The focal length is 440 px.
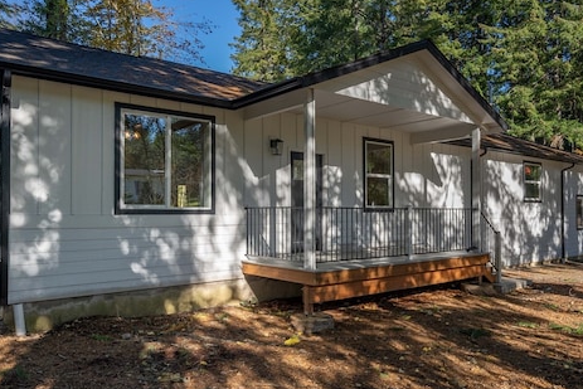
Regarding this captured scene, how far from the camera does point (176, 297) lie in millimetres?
6549

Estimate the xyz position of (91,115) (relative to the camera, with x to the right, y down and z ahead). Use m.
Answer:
(-2.62, -1.04, 5.84)

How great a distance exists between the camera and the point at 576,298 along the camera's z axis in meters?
8.07

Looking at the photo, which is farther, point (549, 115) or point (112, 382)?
point (549, 115)

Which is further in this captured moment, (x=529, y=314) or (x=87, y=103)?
(x=529, y=314)

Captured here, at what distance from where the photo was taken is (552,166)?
1335 cm

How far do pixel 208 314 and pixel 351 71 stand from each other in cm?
414

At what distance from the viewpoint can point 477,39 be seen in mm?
21572

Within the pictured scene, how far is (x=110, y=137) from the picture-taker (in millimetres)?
5943

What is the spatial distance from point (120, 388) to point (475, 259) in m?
7.04

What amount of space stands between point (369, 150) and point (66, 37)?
13.6 metres

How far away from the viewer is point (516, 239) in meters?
12.3

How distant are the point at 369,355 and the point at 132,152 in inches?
159

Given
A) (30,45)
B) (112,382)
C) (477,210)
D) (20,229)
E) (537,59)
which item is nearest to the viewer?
(112,382)

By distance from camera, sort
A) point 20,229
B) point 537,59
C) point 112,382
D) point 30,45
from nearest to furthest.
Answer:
point 112,382
point 20,229
point 30,45
point 537,59

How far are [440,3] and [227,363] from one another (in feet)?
72.4

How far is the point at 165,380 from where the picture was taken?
4.02 m

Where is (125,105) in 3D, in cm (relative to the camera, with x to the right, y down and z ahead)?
(-227, -122, 608)

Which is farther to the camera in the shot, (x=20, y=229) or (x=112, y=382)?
(x=20, y=229)

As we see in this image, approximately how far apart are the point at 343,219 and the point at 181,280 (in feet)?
11.2

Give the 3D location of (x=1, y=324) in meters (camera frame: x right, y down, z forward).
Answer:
(-3.59, 1.61, 5.57)

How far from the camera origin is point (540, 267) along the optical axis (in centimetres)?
1248

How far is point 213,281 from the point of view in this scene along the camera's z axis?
6.91 meters
